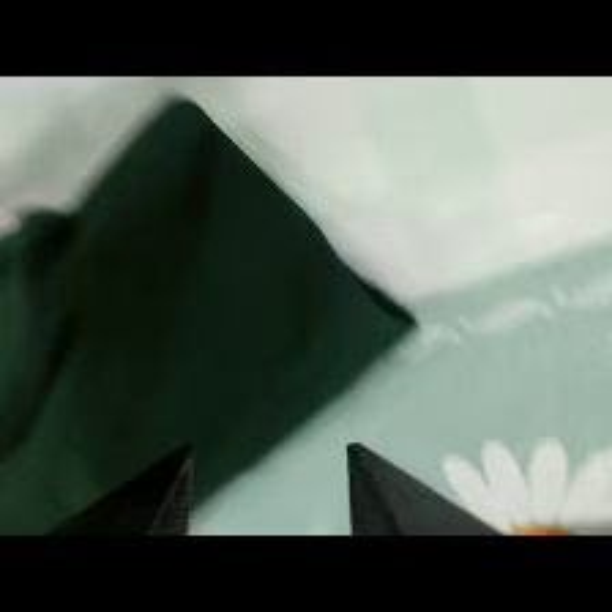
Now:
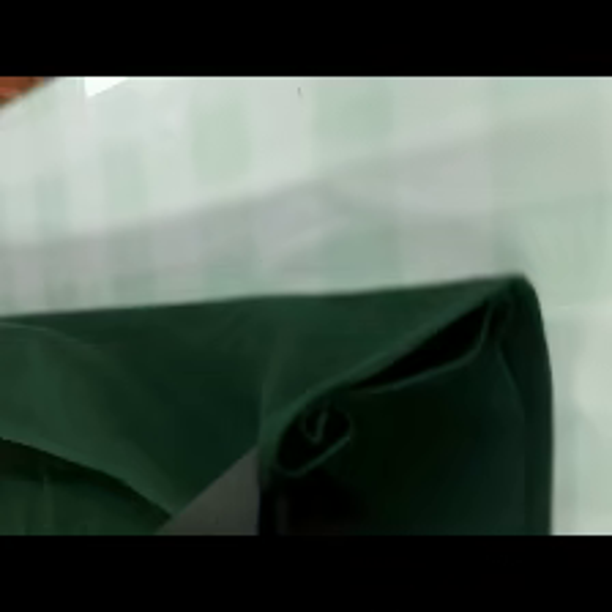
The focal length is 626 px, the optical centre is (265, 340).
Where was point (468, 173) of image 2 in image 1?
out of view
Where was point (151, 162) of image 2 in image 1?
out of view
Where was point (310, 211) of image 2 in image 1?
out of view
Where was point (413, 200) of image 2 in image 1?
out of view
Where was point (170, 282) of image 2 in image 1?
out of view
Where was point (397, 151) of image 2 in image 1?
out of view
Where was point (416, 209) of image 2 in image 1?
out of view
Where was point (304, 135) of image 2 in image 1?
out of view
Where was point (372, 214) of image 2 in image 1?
out of view
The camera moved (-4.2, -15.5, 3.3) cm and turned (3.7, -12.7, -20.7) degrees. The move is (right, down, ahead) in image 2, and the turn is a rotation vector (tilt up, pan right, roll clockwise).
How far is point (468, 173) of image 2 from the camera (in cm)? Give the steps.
Match in image 1: out of view, so can't triangulate
Estimated depth ≈ 24.7 cm
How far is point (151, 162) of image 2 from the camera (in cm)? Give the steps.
Match in image 1: out of view, so can't triangulate
Estimated depth ≈ 36.6 cm
